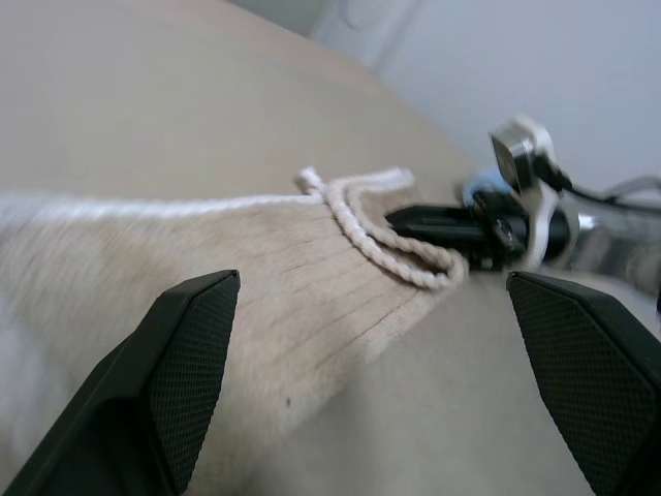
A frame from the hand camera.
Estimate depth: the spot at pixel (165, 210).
0.176 meters.
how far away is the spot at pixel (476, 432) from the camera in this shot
0.192 meters.
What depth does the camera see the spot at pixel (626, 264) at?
0.293 meters.
